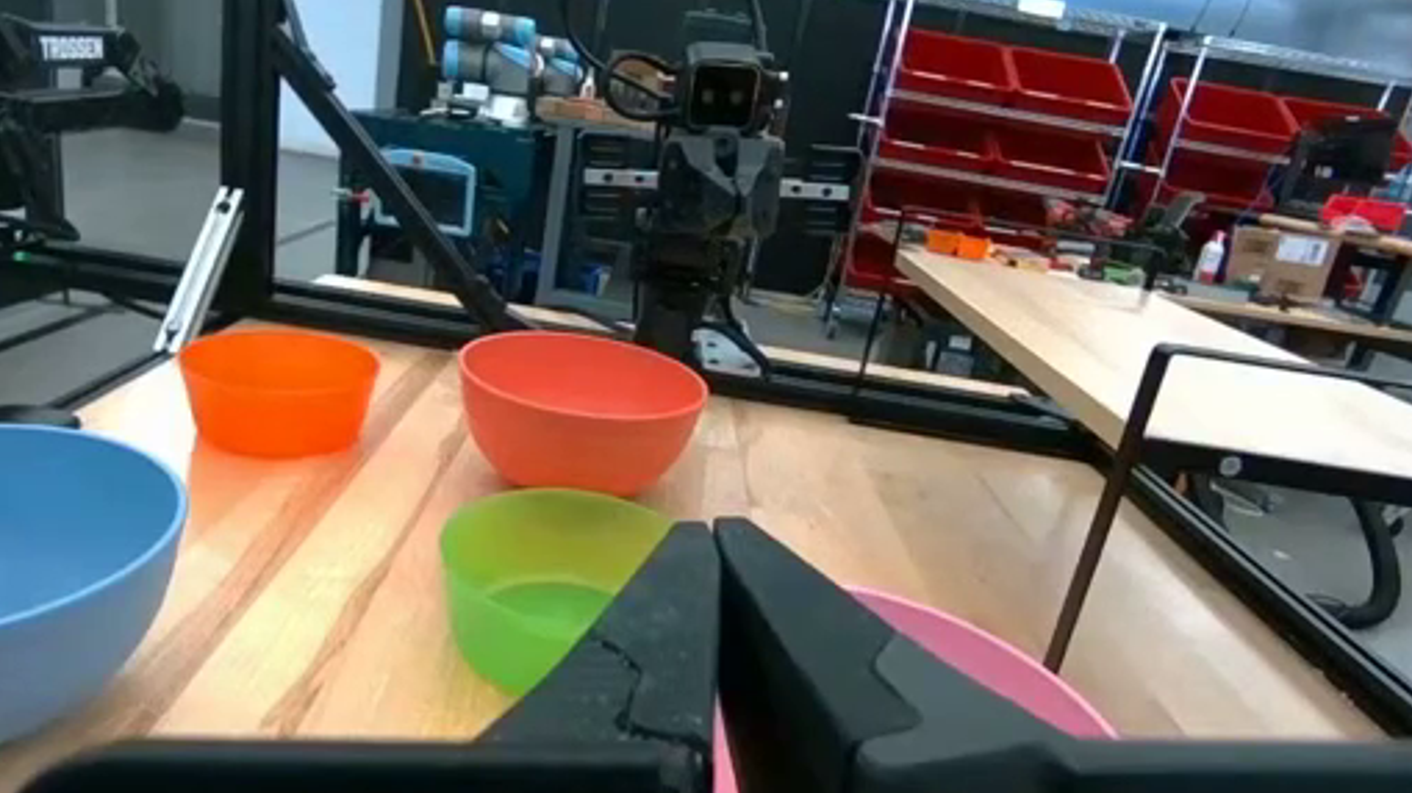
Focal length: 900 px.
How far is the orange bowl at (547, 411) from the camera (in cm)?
48.5
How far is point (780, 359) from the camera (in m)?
0.837
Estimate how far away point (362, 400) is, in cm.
53.5
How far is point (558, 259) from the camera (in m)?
2.850
